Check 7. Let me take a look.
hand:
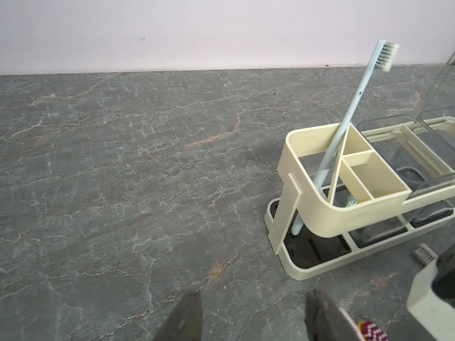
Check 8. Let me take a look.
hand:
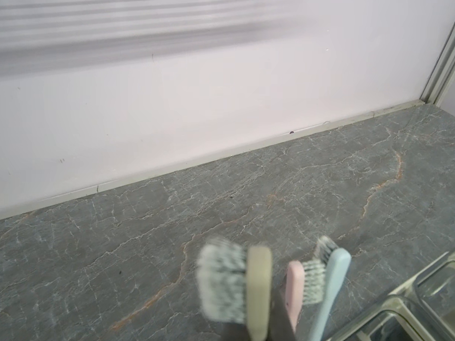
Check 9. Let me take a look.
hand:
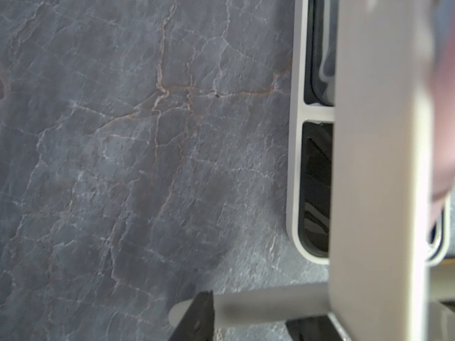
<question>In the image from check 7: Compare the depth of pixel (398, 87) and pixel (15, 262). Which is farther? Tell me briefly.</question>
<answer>Probably pixel (398, 87).</answer>
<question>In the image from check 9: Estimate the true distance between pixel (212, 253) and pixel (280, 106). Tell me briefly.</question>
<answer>About 8.9 cm apart.</answer>
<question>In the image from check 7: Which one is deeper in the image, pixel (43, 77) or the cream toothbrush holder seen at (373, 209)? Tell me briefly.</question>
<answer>Pixel (43, 77) is further away.</answer>
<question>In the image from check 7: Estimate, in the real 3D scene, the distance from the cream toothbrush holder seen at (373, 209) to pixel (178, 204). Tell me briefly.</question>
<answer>roughly 20.1 cm</answer>
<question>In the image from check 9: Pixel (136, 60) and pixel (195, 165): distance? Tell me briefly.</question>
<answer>Roughly 6.9 cm.</answer>
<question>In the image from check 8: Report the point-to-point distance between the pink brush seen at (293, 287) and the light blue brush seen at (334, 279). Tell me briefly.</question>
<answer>Roughly 2.0 cm.</answer>
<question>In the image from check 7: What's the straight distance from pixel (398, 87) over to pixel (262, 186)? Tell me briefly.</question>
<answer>~41.0 cm</answer>
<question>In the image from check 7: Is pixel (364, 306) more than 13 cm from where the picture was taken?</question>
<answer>Yes</answer>
